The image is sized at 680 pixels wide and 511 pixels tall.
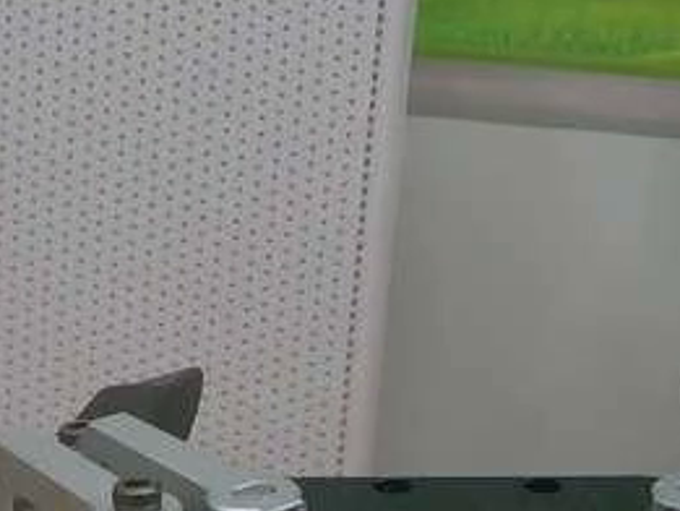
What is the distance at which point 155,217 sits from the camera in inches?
39.95

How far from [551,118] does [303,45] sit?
1.980 ft

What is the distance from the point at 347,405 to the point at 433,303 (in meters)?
0.525

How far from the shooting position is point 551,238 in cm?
150.0

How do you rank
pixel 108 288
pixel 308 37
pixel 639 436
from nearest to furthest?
pixel 308 37 → pixel 108 288 → pixel 639 436

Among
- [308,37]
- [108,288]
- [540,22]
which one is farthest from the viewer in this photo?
[540,22]

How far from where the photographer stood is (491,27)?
143.7cm

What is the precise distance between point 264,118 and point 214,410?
0.300 metres

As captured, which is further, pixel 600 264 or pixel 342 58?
pixel 600 264

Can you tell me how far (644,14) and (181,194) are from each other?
76.6 cm

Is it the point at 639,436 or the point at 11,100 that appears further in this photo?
the point at 639,436

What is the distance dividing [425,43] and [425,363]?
1.585 feet

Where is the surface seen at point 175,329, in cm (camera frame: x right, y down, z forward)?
(-16.2, 7.2, 104.0)

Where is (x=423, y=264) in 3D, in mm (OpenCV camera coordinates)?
(125, 12, 1532)

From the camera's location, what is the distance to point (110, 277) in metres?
1.034

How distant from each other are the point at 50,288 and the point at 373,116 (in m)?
0.367

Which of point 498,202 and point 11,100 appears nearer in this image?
point 11,100

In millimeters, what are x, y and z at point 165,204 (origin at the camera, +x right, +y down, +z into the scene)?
(-170, -51, 1011)

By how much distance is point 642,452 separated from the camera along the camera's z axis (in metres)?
1.559

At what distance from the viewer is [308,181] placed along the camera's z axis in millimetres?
991

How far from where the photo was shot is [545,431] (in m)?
1.570

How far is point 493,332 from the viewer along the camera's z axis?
1.544 meters

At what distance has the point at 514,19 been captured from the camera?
1.432 meters
